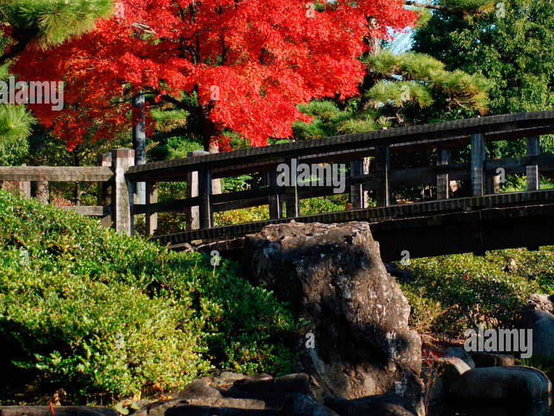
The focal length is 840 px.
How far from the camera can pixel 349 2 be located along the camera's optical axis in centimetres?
1901

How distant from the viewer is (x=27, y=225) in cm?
1058

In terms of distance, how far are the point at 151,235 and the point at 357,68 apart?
6.98 meters

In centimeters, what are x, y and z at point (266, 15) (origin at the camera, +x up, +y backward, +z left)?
(361, -1579, 20)

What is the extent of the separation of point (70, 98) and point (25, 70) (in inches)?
39.7

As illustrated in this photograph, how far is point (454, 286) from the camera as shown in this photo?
1524 cm

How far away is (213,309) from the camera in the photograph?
31.1 ft

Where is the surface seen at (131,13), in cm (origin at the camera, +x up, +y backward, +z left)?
(359, -1563, 268)

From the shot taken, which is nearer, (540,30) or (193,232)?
(193,232)

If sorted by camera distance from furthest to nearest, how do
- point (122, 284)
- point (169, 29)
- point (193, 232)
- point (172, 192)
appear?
point (172, 192) > point (169, 29) > point (193, 232) > point (122, 284)

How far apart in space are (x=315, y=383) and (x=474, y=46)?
51.4ft

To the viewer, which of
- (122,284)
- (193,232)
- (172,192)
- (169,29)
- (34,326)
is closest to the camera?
(34,326)

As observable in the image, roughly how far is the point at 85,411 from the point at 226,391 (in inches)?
72.0

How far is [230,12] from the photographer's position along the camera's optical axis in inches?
624

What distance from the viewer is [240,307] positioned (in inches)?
378

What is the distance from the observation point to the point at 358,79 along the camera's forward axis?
1806 cm

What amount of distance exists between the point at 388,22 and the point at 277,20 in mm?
3247

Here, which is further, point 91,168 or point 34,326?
point 91,168

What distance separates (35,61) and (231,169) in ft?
20.0

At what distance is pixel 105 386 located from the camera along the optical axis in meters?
8.01

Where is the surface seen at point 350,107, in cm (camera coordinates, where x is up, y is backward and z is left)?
(281, -2332, -205)

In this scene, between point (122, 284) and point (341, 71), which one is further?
point (341, 71)

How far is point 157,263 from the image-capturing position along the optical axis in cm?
1019
